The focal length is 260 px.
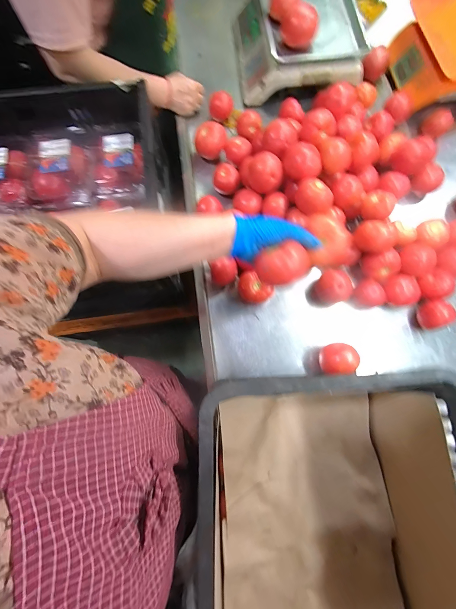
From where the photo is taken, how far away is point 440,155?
71.1cm

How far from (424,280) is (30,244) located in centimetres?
70.4

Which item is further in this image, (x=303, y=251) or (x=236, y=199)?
(x=236, y=199)

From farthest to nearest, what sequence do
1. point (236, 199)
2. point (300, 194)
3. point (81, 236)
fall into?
point (236, 199) → point (300, 194) → point (81, 236)

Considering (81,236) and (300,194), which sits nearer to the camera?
(81,236)

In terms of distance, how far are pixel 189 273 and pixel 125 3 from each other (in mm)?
542

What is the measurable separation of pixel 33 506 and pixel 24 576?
0.108 feet

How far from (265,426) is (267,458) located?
0.054 metres

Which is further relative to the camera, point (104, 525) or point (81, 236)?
point (81, 236)

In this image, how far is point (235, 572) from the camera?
0.436 metres

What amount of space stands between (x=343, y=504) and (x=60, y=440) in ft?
1.590

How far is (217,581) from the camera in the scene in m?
0.430

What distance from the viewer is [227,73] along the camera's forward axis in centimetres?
90.4

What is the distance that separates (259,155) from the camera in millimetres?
594

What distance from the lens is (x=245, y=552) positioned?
1.453 feet

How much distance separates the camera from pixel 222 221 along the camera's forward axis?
0.376 m

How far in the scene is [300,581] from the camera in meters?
0.433

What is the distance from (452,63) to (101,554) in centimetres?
111.5

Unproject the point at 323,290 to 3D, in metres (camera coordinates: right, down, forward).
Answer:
(0.216, -0.032, 0.593)

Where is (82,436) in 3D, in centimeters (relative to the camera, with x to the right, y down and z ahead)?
(-11.1, 10.1, 20.1)

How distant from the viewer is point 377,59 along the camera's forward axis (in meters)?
0.711

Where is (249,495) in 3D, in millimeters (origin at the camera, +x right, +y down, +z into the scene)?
(38, 336, 463)

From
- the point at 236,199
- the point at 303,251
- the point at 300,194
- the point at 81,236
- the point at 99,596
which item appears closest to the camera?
the point at 99,596
